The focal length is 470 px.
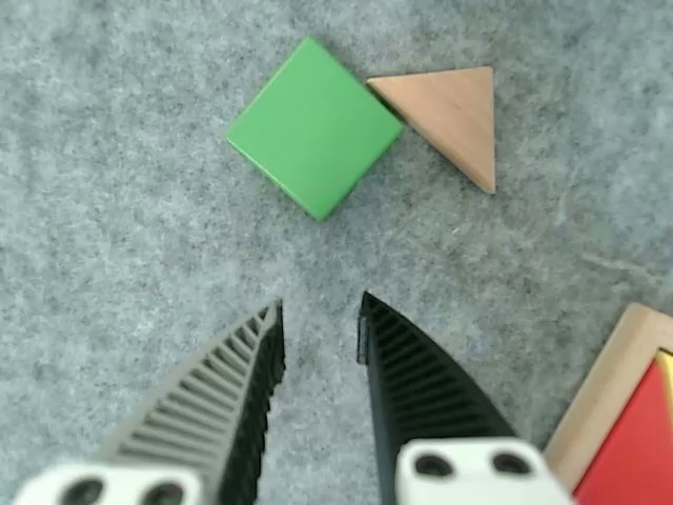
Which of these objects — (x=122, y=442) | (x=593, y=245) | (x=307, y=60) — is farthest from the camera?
(x=593, y=245)

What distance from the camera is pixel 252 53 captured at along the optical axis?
132mm

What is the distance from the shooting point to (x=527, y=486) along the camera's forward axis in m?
0.070

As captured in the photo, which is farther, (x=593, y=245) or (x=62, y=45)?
(x=593, y=245)

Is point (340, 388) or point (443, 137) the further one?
point (340, 388)

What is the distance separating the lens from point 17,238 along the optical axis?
0.137m

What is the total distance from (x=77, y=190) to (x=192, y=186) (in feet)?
0.106

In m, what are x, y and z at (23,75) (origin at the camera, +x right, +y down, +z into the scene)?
(-0.084, -0.049, 0.129)

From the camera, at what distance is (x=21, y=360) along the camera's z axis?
0.144 meters

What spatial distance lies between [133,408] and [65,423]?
0.022 m

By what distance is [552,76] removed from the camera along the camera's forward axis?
0.456 ft

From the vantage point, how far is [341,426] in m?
0.155

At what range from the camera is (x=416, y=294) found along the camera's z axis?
0.148 metres

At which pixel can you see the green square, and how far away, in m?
(312,127), 0.126 m

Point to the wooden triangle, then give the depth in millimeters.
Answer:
(451, 109), 130 millimeters

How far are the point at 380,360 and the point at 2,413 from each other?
123 mm

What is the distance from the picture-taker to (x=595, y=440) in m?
0.153

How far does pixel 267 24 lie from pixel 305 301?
7.9 centimetres

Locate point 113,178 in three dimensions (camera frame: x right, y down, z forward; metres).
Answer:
(-0.063, -0.022, 0.135)
